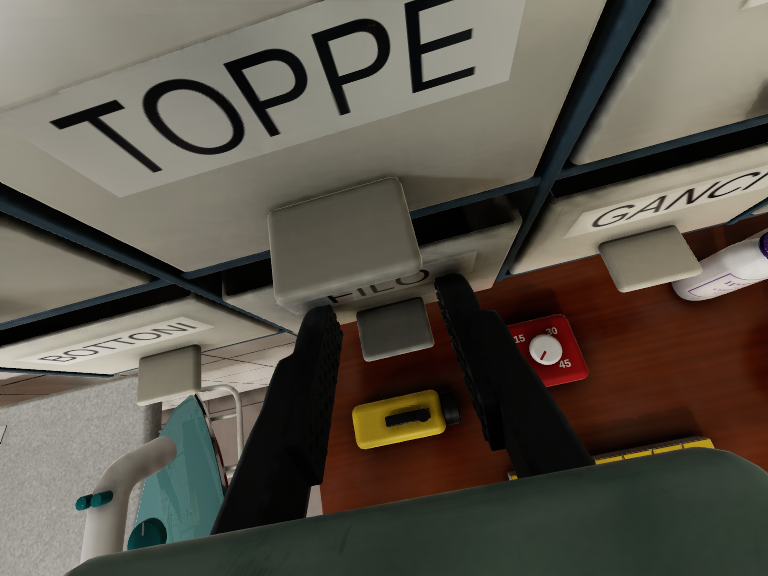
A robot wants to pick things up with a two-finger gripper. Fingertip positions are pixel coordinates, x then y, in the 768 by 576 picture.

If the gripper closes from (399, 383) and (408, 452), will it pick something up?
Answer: Yes

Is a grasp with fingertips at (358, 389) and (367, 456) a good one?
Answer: No

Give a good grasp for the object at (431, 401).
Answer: [[401, 387], [414, 447]]

